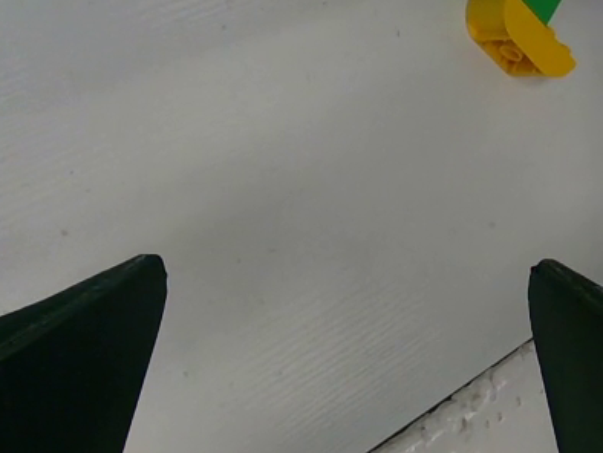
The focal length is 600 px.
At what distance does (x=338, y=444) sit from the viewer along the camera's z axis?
0.34 metres

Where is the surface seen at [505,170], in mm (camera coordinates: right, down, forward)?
(123, -34, 349)

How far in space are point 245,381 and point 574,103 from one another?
0.848 ft

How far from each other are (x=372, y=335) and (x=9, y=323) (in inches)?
9.95

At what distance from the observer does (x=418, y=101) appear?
1.030 feet

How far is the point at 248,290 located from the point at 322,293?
1.60 inches

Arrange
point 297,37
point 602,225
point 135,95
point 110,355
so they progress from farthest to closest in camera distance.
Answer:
point 602,225
point 297,37
point 135,95
point 110,355

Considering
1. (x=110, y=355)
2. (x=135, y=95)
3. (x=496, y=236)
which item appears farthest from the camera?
(x=496, y=236)

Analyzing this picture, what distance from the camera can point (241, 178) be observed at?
28.5 cm

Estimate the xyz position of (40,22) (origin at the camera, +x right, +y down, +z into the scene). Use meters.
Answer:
(-0.100, -0.079, 0.238)

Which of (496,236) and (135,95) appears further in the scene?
(496,236)

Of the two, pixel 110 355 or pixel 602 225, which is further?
pixel 602 225

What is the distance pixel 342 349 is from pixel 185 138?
0.468 ft

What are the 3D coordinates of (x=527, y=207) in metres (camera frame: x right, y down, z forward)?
(0.141, -0.012, 0.363)

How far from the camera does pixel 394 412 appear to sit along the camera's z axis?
0.36 metres

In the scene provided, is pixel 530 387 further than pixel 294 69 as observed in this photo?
Yes

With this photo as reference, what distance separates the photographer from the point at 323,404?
33.5 cm

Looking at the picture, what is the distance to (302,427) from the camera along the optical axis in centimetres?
33.2

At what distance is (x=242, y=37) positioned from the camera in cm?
27.0

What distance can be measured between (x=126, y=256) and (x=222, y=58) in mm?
97

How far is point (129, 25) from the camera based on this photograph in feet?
0.82

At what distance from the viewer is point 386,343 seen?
34.2 centimetres

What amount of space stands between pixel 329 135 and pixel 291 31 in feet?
0.17
